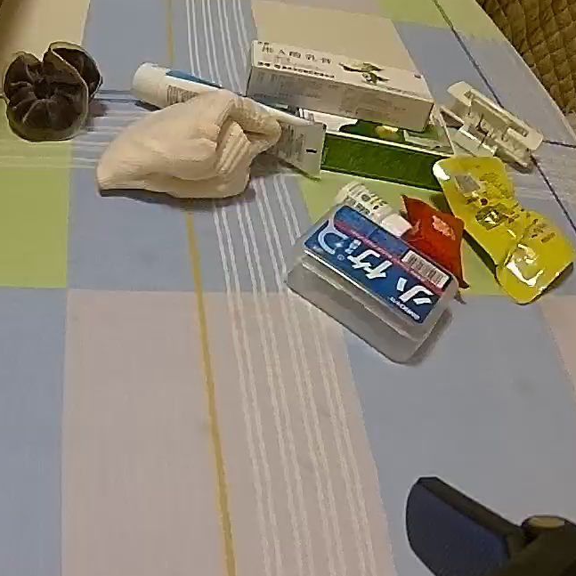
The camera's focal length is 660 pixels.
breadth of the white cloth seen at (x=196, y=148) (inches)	2
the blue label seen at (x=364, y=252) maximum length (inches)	3
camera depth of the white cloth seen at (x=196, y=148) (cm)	34
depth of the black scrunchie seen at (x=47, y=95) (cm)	39
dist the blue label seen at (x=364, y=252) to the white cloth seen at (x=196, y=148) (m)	0.10
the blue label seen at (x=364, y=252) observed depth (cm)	33
